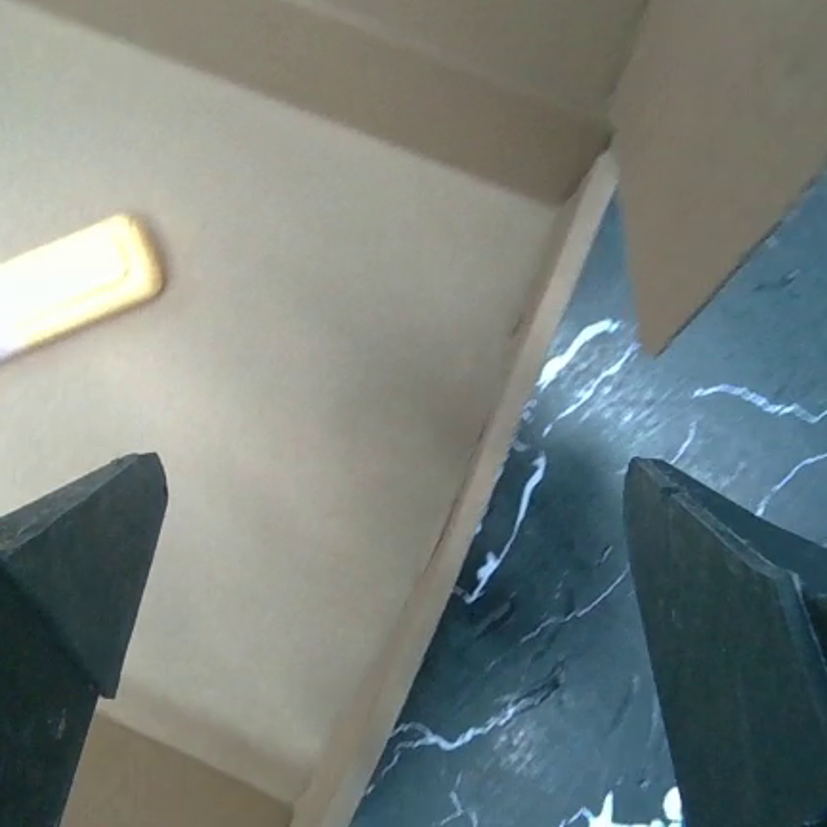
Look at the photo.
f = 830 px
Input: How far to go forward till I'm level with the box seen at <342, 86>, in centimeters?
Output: 12.7 centimeters
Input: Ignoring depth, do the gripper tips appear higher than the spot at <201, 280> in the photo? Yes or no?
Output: no
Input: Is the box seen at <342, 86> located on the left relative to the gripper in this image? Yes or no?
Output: yes
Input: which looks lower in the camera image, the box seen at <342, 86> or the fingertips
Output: the fingertips
